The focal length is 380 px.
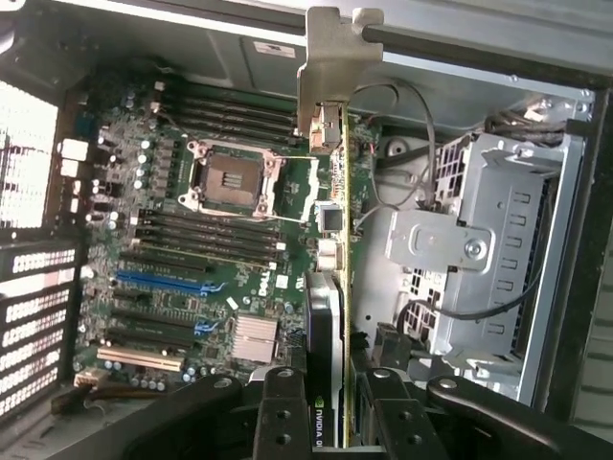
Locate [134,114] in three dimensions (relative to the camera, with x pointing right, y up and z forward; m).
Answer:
(-0.175, 0.123, 0.383)

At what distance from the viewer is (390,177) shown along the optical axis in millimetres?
406

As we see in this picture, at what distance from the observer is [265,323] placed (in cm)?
38.8

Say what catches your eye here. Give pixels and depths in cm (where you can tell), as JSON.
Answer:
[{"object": "drive cage", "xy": [498, 220], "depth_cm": 31.7}, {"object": "gpu", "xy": [332, 241]}, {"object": "motherboard", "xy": [231, 241], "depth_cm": 38.7}]

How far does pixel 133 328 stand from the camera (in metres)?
0.392

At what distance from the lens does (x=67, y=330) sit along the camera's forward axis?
385 mm

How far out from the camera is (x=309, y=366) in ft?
0.420

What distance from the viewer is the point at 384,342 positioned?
0.330 meters

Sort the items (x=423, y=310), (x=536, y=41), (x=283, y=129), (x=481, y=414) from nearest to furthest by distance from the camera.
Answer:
(x=481, y=414) → (x=423, y=310) → (x=283, y=129) → (x=536, y=41)

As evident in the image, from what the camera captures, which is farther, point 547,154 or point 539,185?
point 539,185

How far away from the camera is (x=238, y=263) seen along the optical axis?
0.390m

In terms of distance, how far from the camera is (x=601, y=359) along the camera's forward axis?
385 millimetres

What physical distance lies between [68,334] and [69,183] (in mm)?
157

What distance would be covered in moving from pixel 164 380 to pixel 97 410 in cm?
6.5

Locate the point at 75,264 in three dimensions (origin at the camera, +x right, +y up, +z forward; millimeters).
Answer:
(-234, -31, 380)

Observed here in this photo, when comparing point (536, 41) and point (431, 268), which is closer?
point (431, 268)

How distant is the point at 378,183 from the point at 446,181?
0.240ft

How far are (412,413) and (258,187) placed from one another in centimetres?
32.2
